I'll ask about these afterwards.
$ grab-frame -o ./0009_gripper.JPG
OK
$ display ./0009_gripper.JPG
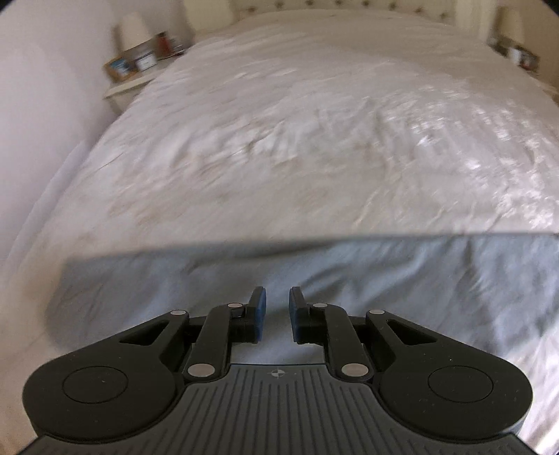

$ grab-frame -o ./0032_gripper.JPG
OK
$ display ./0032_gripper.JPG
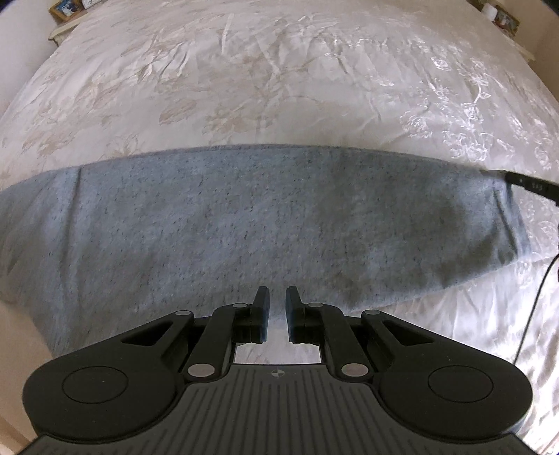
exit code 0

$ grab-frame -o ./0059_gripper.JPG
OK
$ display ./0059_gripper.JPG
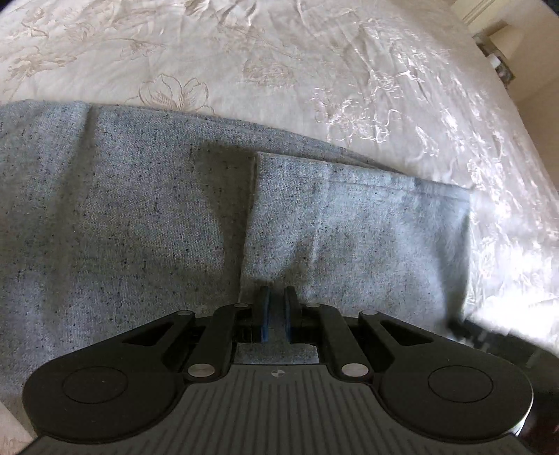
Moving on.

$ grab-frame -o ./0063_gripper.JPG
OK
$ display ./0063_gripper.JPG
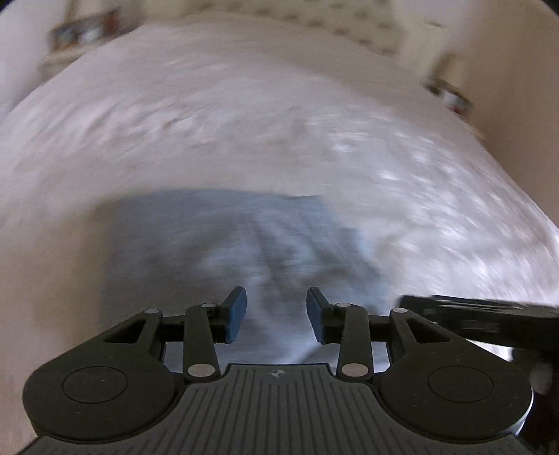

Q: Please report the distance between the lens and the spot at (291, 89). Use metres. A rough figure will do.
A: 0.58m
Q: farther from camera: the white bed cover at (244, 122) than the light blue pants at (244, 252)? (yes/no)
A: Yes
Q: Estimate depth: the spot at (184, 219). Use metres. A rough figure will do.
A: 0.27m
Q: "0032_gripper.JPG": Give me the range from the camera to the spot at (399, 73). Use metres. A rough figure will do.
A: 0.32m
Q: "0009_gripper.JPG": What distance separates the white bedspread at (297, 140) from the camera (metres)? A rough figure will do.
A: 0.43m
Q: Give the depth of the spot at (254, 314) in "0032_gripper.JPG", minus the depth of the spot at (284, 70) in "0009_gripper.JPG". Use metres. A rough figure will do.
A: -0.51m
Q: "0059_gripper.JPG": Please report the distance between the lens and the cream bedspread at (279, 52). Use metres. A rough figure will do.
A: 0.21m
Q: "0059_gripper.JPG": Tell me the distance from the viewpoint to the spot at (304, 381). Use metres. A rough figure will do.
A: 0.06m
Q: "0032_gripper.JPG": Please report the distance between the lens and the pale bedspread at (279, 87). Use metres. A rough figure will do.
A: 0.30m
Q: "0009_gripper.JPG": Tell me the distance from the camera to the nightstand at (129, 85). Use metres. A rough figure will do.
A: 1.07m
